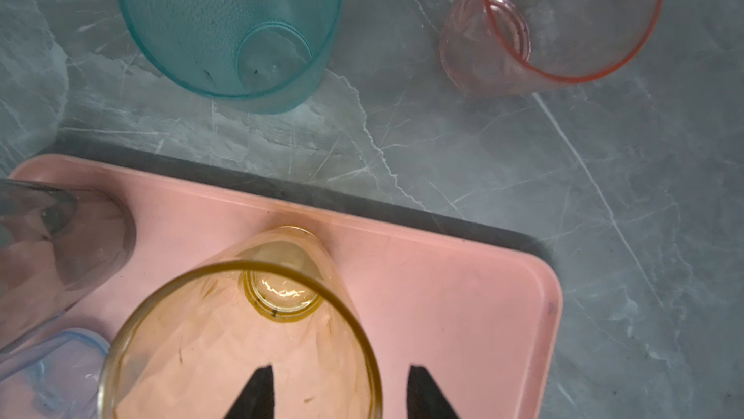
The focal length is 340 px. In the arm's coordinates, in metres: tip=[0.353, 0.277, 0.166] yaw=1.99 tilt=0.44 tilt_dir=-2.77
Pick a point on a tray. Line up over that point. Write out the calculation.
Tray: pixel (436, 290)
Spot straight below the gripper: (329, 261)
Error right in the picture ≈ 0.077 m
Error up in the picture ≈ -0.022 m
Picture right, in the arm's axes = (cos(yaw), sin(yaw)) = (cos(1.99), sin(1.99)) = (-0.407, 0.913)
Picture up, in the arm's axes = (-sin(yaw), cos(yaw)) = (-0.913, -0.407)
Move = error right × picture right + error up × picture up = 0.077 × (-0.407, 0.913) + (-0.022) × (-0.913, -0.407) = (-0.011, 0.079) m
New position = tip + move = (0.353, 0.277) + (-0.011, 0.079) = (0.342, 0.356) m
Distance to move = √((-0.011)² + 0.079²) = 0.080 m
Lined up to begin with (within 0.02 m)? 0.080 ≥ 0.02, so no
